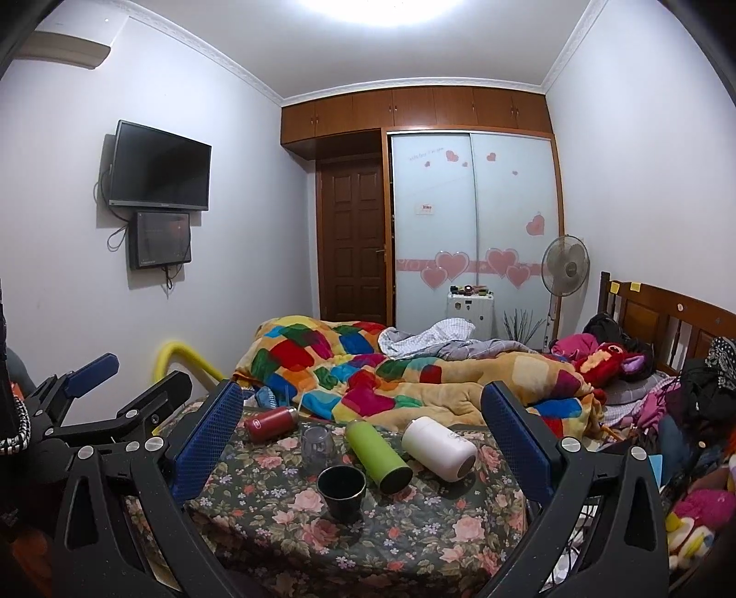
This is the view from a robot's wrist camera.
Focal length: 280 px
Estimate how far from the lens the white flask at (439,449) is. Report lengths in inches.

17.0 in.

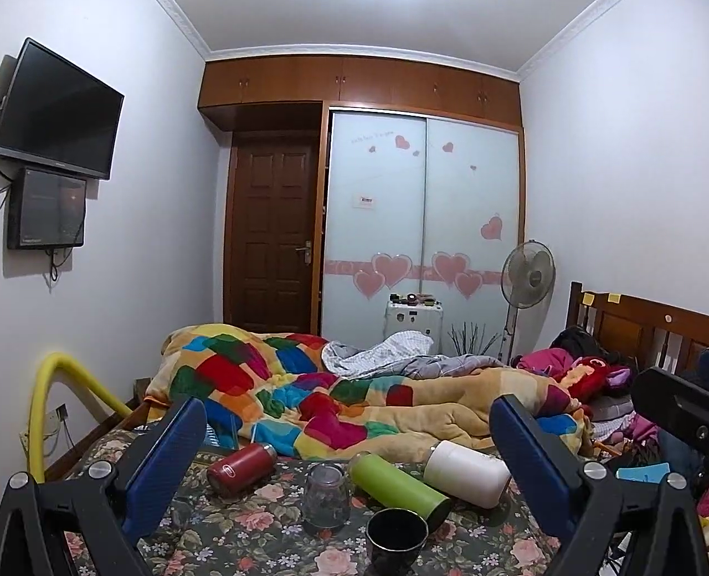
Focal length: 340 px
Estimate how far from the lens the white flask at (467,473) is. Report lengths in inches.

17.5 in.

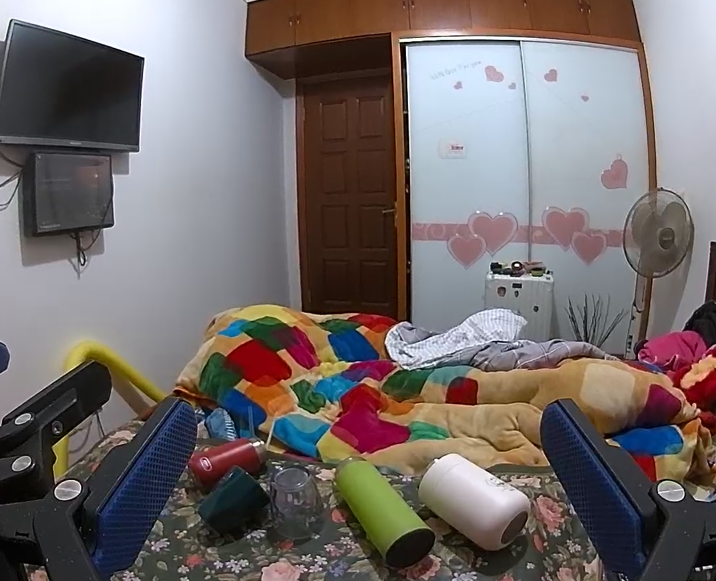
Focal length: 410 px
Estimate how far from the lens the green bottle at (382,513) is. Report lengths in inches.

17.2 in.

